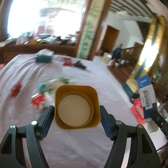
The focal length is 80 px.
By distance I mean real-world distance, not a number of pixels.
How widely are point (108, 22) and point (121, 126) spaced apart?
541.7 cm

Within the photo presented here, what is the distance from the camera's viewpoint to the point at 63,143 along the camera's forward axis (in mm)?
206

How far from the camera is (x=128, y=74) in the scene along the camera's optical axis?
261.5cm

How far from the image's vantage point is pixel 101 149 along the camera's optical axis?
215mm

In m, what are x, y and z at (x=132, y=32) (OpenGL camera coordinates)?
(3.486, 3.642, -3.927)

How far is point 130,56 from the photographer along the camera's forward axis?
10.122 ft

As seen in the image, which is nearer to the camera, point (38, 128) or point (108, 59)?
point (38, 128)

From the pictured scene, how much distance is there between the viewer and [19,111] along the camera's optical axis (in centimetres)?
23.2

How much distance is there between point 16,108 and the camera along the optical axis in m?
0.232

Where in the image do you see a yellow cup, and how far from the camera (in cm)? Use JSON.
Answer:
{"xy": [76, 107], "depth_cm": 12.0}

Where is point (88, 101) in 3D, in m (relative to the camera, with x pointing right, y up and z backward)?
(0.007, -0.028, -0.127)

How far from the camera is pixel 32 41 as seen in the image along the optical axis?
2.345 ft

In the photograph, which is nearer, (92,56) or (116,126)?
(116,126)

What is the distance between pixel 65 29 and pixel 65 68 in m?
0.856

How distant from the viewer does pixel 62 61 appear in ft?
2.263

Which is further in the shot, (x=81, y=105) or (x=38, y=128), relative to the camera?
(x=81, y=105)

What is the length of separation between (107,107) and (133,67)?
124.03 inches

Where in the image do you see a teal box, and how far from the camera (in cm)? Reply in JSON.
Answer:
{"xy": [44, 58], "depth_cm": 56.8}

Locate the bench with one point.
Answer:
[12, 122]

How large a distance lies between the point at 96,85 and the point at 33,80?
40.8 cm
